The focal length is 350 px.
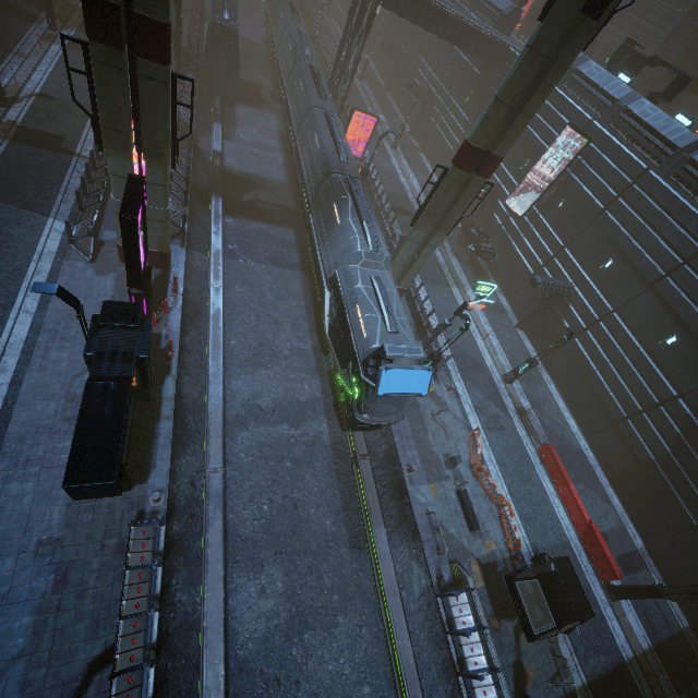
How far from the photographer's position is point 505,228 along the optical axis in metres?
30.2

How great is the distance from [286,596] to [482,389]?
614 inches

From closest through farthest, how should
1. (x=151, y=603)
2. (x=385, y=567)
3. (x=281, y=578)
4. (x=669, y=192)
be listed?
(x=151, y=603), (x=281, y=578), (x=385, y=567), (x=669, y=192)

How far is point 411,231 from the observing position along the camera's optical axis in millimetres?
19344

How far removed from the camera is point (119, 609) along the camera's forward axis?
9617mm

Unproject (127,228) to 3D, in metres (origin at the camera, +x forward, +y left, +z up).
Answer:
(11.46, 7.29, 3.96)

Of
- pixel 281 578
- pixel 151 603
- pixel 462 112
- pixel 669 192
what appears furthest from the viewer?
pixel 462 112

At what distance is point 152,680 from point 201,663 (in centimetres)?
163

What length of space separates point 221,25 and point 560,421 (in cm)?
3877

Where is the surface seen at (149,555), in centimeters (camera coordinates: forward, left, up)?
(1112, 634, -658)

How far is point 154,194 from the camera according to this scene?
14.7 metres

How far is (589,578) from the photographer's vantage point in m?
17.3

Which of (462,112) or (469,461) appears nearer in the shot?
(469,461)

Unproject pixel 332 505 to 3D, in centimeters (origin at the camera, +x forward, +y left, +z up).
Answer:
(1561, 76, -700)

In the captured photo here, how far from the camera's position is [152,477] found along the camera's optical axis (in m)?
12.6

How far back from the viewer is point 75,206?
709 inches

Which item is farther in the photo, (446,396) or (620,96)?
(620,96)

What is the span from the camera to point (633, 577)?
18.4 m

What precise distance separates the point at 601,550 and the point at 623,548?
301 cm

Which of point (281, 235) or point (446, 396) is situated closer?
point (446, 396)

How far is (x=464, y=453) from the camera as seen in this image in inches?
737

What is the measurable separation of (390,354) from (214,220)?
50.2ft

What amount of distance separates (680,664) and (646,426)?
11.2 meters
